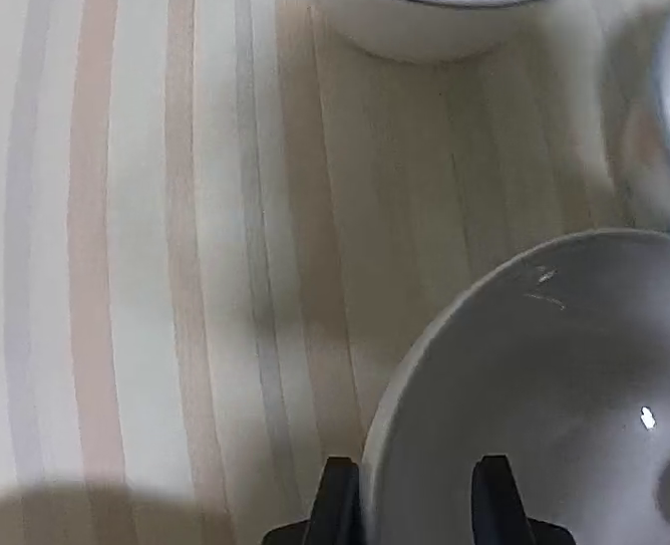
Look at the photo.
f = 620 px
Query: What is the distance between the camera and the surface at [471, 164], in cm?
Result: 23.7 cm.
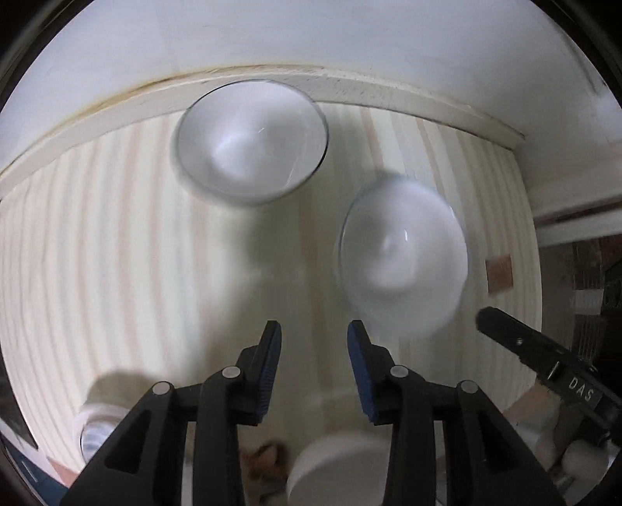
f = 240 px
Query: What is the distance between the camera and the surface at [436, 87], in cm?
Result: 21.4 cm.
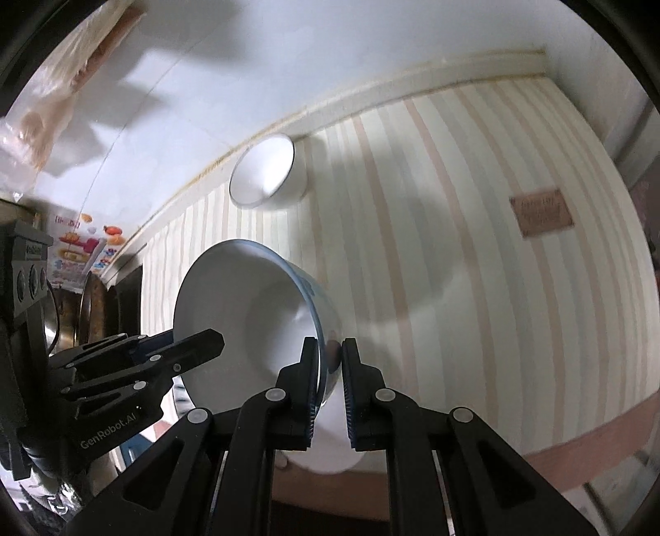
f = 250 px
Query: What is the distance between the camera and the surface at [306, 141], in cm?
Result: 34.9 cm.
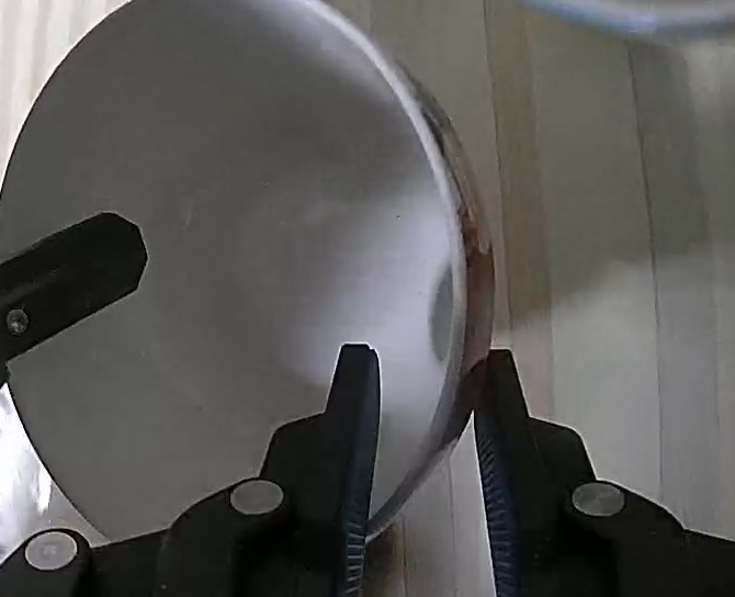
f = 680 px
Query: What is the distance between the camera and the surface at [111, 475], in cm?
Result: 14.4 cm.
